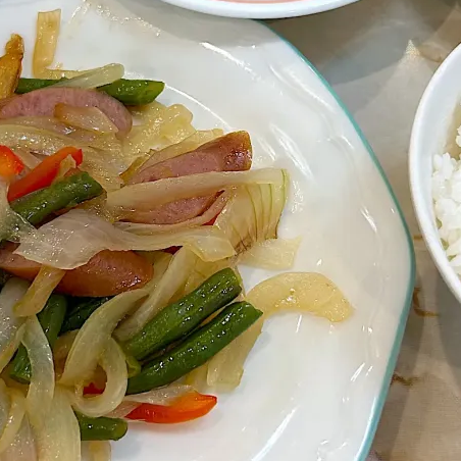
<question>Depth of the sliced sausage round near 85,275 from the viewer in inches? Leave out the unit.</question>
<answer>12.7</answer>
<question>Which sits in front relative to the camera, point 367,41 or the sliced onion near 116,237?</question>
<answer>sliced onion near 116,237</answer>
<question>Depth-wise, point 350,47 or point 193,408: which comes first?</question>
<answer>point 193,408</answer>
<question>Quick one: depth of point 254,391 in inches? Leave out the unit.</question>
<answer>12.9</answer>
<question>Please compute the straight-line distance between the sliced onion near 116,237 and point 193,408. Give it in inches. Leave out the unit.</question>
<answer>2.1</answer>
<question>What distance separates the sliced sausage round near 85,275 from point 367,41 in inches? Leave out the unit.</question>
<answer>5.9</answer>
